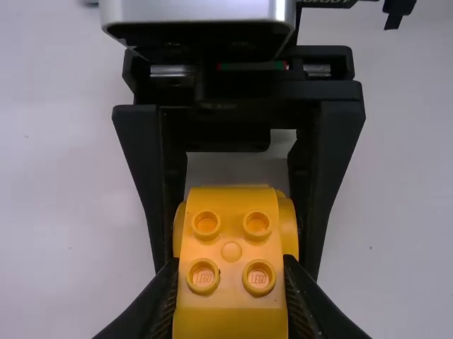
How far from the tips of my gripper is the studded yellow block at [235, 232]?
1.6 cm.
